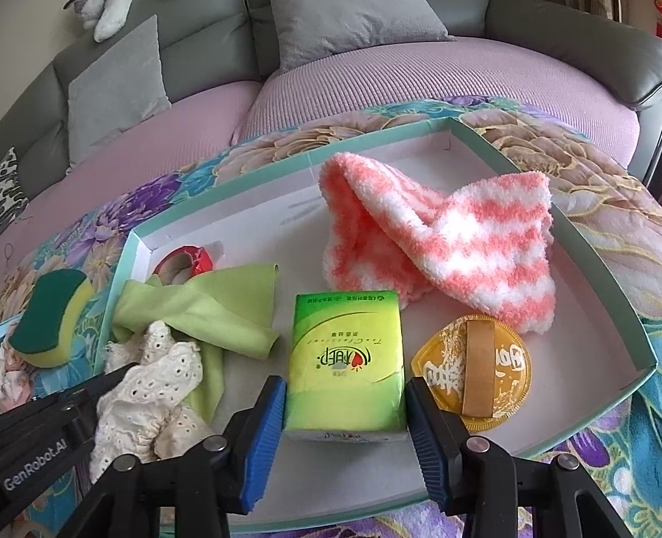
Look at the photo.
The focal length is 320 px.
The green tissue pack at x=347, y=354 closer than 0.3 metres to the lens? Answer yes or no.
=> Yes
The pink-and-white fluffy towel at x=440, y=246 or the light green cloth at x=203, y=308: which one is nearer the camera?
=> The pink-and-white fluffy towel
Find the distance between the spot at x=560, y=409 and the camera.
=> Approximately 0.105 metres
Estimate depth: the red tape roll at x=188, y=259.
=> Approximately 0.218 metres
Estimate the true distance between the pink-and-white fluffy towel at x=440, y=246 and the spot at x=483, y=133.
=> Approximately 0.204 metres
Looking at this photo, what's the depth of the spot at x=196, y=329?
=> Approximately 0.145 metres
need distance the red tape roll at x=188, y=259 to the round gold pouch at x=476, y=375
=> Approximately 0.201 metres
